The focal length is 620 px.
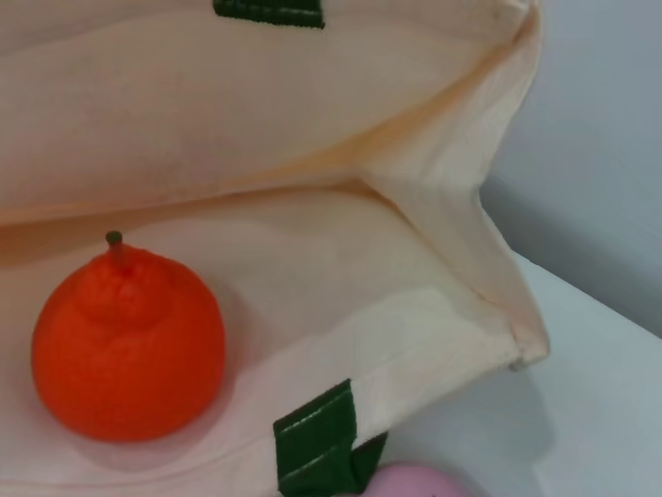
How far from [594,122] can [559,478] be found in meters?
0.197

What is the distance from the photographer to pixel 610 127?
355 mm

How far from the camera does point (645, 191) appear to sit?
1.193ft

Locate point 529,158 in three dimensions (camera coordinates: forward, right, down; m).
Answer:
(0.402, 0.122, -0.058)

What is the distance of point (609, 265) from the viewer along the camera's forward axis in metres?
0.412

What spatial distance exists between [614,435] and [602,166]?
0.158m

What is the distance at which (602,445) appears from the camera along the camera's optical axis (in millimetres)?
297

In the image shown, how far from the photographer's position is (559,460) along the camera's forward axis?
0.290 m

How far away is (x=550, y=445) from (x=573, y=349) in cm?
6.3

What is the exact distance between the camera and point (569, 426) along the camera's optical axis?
30.3 centimetres

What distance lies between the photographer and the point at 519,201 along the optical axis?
42.8 centimetres

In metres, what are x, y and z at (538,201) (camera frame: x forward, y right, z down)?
(0.418, 0.133, -0.032)

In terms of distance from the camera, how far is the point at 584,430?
0.302 metres

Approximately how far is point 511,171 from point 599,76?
9.0 cm

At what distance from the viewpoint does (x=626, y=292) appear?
416 millimetres

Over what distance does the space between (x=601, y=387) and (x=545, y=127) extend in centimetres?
15.7

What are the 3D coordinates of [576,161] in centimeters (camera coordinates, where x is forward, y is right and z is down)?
(38.3, 14.5, -5.4)
